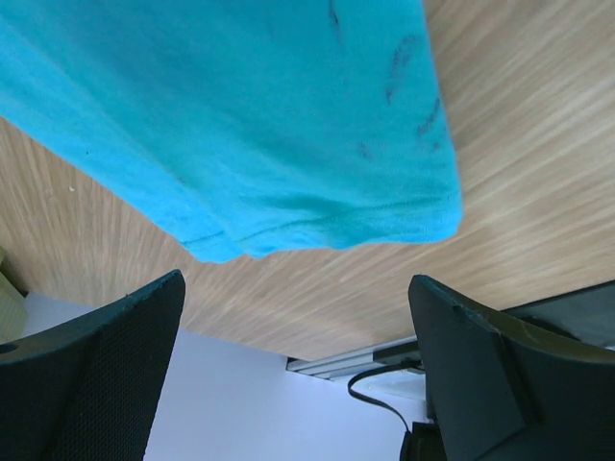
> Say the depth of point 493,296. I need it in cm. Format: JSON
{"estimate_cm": 26.1}
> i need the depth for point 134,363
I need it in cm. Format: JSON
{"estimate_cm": 10.2}
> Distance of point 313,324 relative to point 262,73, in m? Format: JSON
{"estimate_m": 0.289}
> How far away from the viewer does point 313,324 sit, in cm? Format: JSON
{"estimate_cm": 37.7}
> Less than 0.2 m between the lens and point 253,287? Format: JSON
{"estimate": false}
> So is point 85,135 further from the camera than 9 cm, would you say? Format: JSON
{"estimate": true}
